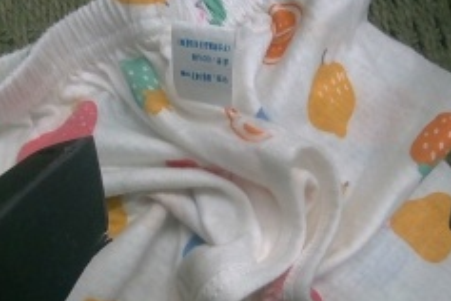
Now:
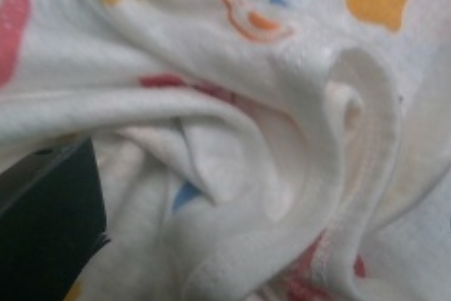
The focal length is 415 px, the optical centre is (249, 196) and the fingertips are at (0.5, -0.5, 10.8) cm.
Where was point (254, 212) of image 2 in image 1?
[244, 251]
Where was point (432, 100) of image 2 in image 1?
[368, 183]
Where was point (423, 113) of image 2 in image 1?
[361, 192]
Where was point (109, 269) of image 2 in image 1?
out of view
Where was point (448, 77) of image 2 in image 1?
[377, 168]
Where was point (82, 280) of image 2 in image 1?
out of view
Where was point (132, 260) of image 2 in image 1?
[149, 294]
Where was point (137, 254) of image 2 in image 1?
[153, 290]
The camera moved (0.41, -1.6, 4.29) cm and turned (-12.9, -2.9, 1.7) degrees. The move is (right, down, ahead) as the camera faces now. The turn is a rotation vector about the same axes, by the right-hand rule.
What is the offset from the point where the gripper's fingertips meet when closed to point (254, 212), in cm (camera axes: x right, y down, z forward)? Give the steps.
In image 1: (244, 251)
Lens distortion: small
Corrected for the turn = (244, 251) rotated by (12.9, 2.9, -1.7) degrees = (265, 157)
Disparity in y = 157 - 212 = -55 px
Pixels from centre = 157 - 196 = -39 px
Depth = (focal length * move down - pixels from centre * move ahead) / disparity = (415 * (-1.6) - (-39) * 4.29) / (-55) = (-664 - (-167.31)) / (-55) = -496.69 / (-55) = 9.0 cm
Right of the camera = (x - centre x) * depth / focal length = (254 - 249) * 9.0 / 415 = 0.1 cm
Down from the camera = (y - centre y) * depth / focal length = (212 - 196) * 9.0 / 415 = 0.3 cm
From the fingertips = (right, down, depth) - fingertips = (0.1, 0.3, 9.0) - (0.5, -0.5, 10.8) = (-0.4, 0.8, -1.8) cm
Between the fingers? yes
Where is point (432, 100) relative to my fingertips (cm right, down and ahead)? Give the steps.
In image 1: (368, 183)
Lens distortion: small
Corrected for the turn = (368, 183) rotated by (12.9, 2.9, -1.7) degrees = (394, 82)
Disparity in x = 394 - 432 = -38 px
Pixels from centre = 394 - 249 = 145 px
Depth = (focal length * move right - pixels from centre * move ahead) / disparity = (415 * 0.41 - 145 * 4.29) / (-38) = (170.15 - 622.05) / (-38) = -451.9 / (-38) = 11.9 cm
Right of the camera = (x - centre x) * depth / focal length = (432 - 249) * 11.9 / 415 = 5.2 cm
Down from the camera = (y - centre y) * depth / focal length = (100 - 196) * 11.9 / 415 = -2.8 cm
From the fingertips = (right, down, depth) - fingertips = (5.2, -2.8, 11.9) - (0.5, -0.5, 10.8) = (4.7, -2.3, 1.1) cm
Between the fingers? no
